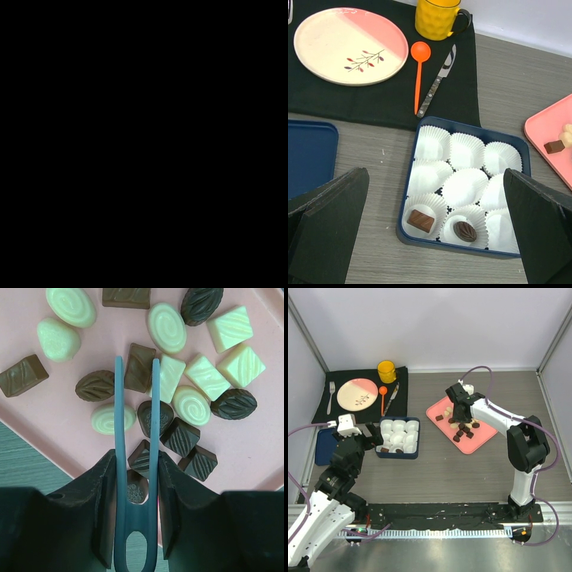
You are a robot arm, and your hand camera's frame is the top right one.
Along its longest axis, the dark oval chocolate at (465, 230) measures 3.6 cm.
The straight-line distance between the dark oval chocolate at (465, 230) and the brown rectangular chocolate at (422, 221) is 6.3 cm.
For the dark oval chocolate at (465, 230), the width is 2.4 cm.
